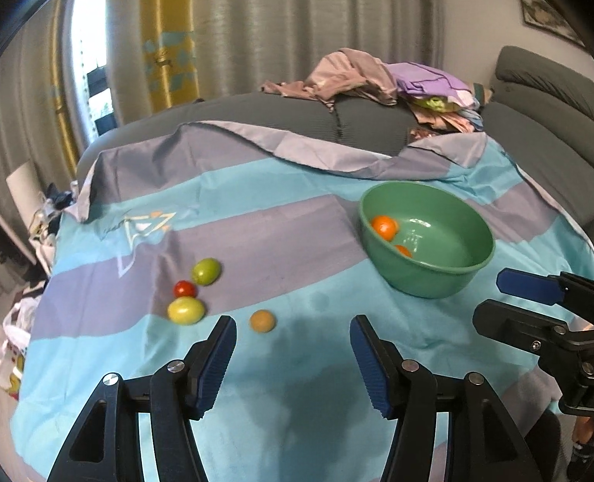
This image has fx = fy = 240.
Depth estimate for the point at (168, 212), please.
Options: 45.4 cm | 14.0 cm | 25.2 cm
45.4 cm

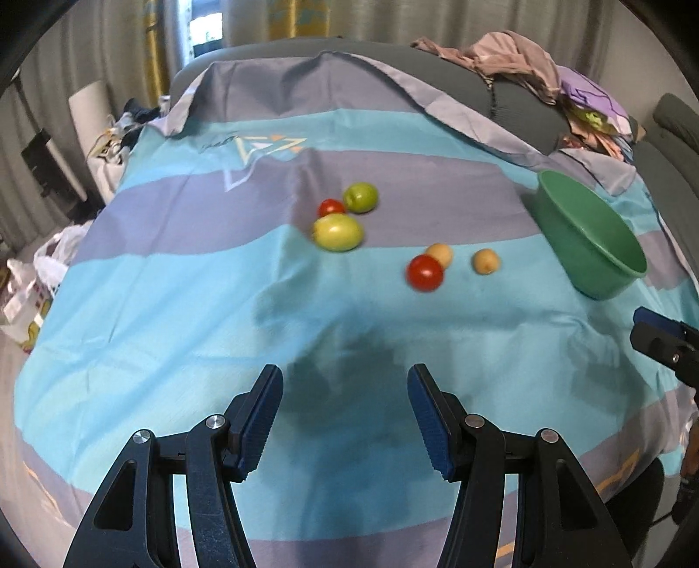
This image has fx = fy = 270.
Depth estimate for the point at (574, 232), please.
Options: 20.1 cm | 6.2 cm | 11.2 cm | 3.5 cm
20.1 cm

